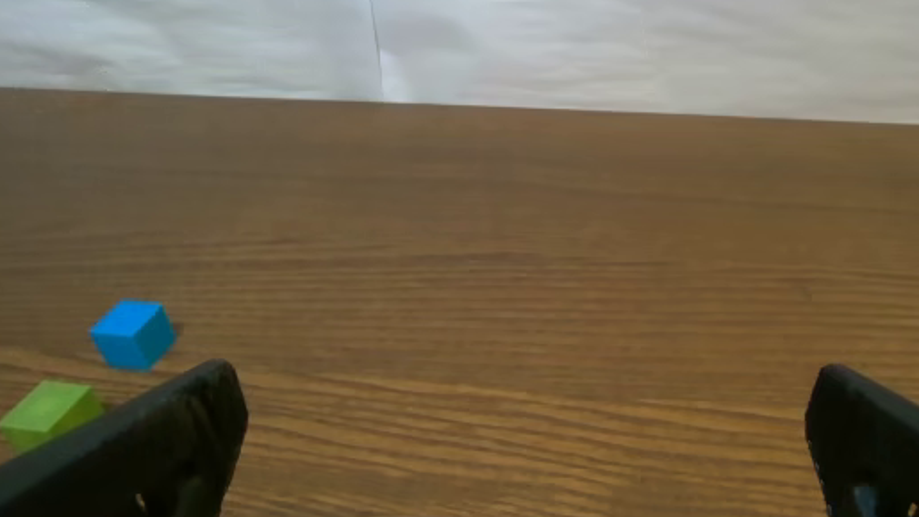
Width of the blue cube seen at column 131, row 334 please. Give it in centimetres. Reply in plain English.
About 4.0 centimetres across.
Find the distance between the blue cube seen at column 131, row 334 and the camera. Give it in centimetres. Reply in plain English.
I'd say 31.6 centimetres.
